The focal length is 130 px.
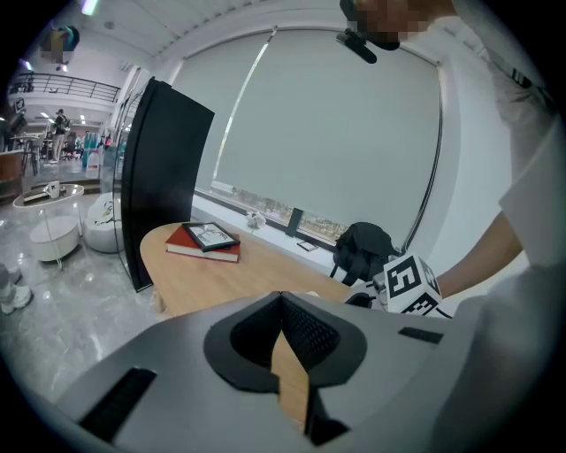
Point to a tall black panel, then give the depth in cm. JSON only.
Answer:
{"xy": [163, 177], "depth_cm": 48.7}

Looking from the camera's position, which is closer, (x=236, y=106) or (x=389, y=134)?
(x=389, y=134)

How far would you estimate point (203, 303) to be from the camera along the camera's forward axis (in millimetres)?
257

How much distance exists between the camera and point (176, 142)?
1.534 ft

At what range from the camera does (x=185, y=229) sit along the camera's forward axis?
0.450 m

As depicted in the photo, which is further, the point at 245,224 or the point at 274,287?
the point at 245,224

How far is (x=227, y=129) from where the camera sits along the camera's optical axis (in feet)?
3.292

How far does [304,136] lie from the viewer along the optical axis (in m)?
0.844

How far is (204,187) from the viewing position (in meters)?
1.188

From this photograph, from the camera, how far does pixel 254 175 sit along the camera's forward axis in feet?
3.320

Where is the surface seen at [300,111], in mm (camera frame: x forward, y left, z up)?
(809, -153, 884)

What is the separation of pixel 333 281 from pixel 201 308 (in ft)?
1.589

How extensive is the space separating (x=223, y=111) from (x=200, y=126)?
75.5 cm

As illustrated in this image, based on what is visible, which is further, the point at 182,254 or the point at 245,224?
the point at 245,224

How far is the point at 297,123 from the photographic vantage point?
2.745 feet

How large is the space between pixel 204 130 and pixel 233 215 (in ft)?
2.247

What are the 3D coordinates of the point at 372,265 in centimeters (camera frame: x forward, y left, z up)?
(70.7, -56.6, -22.7)

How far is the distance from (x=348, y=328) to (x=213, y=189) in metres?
1.380
